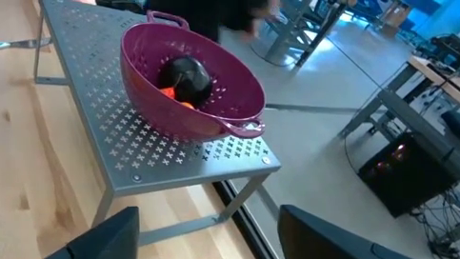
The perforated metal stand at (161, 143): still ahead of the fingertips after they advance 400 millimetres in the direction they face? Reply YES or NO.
NO
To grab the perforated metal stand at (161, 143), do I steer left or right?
left
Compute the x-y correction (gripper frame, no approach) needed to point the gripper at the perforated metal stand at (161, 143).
left: 38 millimetres and down: 29 millimetres
